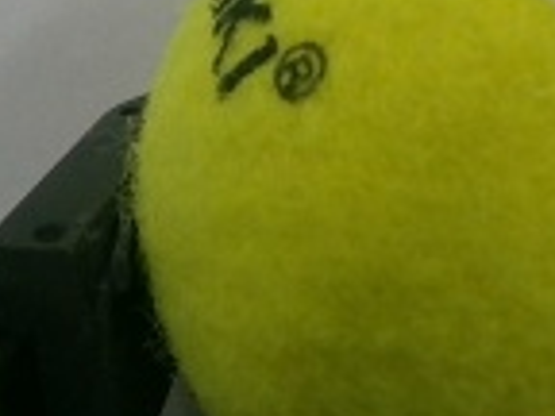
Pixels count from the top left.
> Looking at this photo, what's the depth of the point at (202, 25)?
Around 56 mm.
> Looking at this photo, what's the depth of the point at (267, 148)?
Around 47 mm.
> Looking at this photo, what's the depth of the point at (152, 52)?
Around 115 mm.
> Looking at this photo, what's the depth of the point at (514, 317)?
Around 42 mm.
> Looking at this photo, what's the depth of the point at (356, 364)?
Around 46 mm.
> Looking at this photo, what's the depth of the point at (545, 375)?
Around 43 mm.
